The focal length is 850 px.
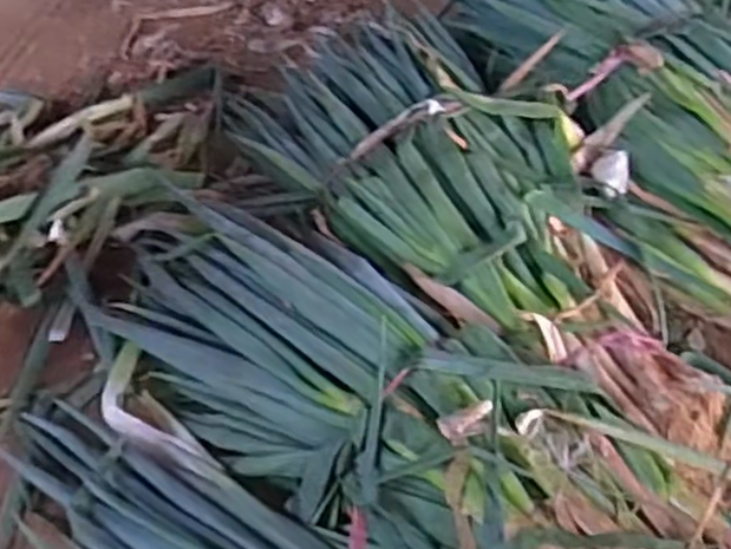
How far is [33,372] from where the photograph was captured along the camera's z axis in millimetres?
1236

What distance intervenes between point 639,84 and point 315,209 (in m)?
0.526

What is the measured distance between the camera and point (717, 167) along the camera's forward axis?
1.143 metres

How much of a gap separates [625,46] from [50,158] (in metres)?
1.002

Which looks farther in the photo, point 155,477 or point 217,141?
point 217,141

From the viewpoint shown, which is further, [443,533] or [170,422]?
[170,422]

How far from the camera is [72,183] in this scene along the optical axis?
1427 millimetres

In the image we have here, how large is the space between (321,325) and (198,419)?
0.706 feet

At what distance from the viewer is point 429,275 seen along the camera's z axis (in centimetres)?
117.1

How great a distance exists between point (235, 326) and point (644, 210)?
576 mm

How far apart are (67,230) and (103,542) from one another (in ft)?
1.944

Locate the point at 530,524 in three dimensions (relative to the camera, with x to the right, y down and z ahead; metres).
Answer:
(0.168, 0.255, 0.847)

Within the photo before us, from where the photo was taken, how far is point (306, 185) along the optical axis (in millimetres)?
1354

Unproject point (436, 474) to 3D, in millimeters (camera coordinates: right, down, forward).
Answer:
(77, 215, 904)

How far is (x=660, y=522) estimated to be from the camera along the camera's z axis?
85.9 cm

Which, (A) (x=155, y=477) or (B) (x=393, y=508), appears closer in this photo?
(B) (x=393, y=508)

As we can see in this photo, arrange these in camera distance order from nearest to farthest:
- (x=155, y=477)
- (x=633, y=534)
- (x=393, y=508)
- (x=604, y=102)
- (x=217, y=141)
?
(x=633, y=534) < (x=393, y=508) < (x=155, y=477) < (x=604, y=102) < (x=217, y=141)

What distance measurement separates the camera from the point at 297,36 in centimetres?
195.8

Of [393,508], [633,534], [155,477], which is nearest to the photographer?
[633,534]

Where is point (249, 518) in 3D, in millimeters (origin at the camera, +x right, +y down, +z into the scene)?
(-132, 282, 982)

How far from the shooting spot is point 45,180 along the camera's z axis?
4.812ft

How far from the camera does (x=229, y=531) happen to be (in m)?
0.978

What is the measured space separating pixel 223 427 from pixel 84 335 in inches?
12.09
